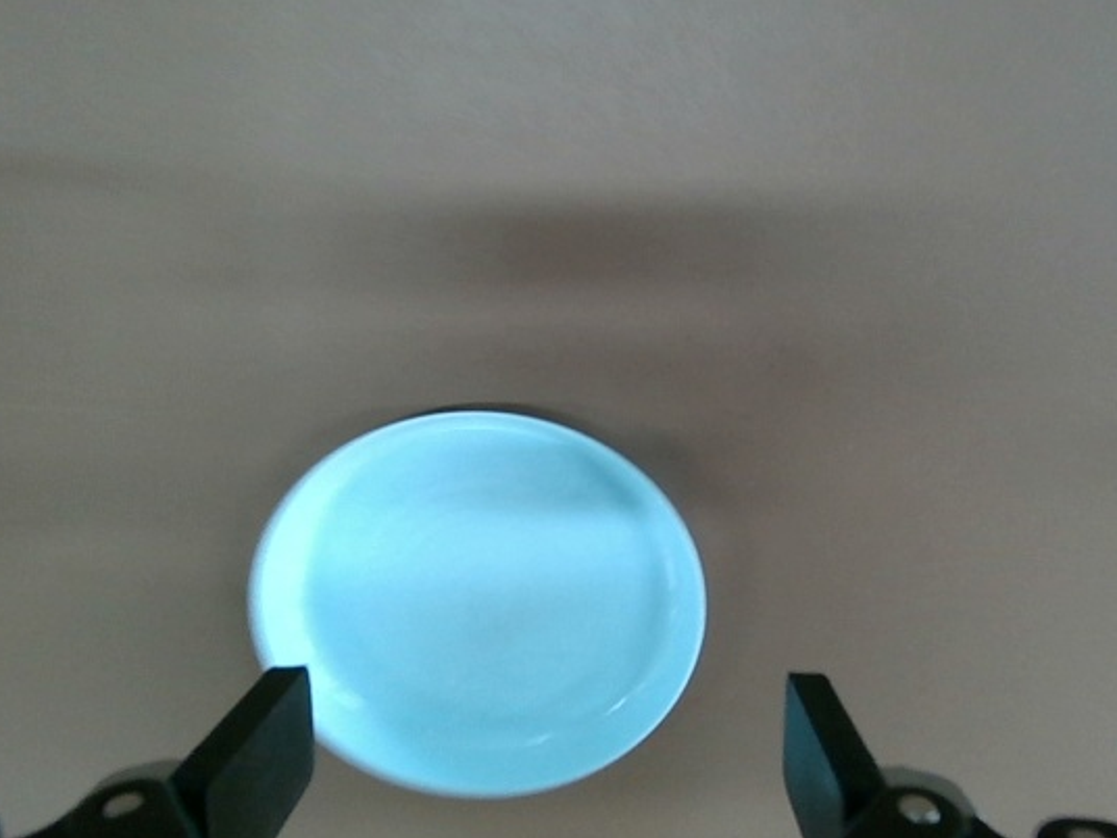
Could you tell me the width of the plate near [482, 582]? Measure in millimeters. 191
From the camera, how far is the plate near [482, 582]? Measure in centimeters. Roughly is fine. 35
